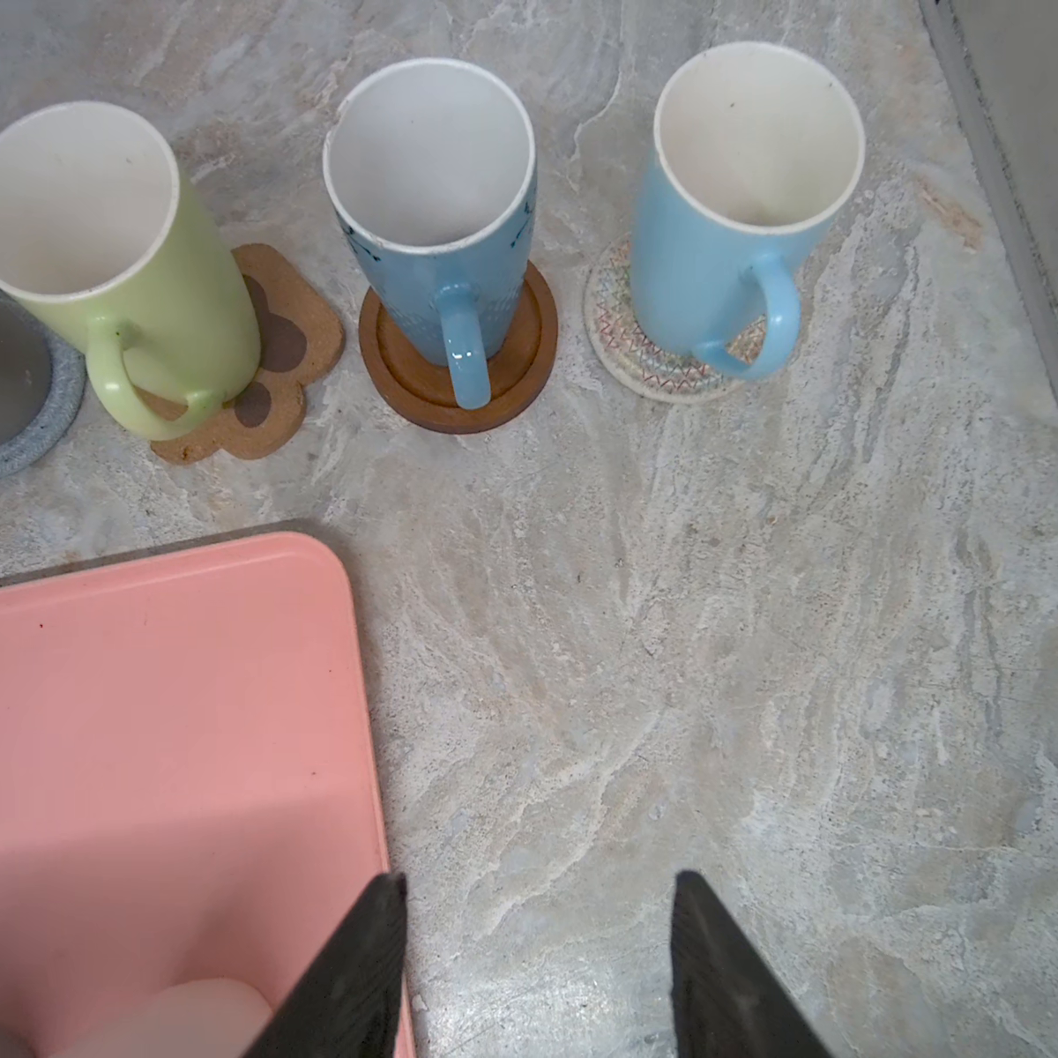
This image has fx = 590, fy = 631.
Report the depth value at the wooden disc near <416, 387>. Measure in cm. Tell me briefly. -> I'd say 32.2 cm.
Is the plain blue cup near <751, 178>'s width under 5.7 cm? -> No.
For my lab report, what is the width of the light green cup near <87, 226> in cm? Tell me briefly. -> It's about 7.3 cm across.
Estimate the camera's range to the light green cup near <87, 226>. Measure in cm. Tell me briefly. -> Close to 26.2 cm.
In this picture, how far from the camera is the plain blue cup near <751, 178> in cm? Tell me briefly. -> Looks like 28.2 cm.
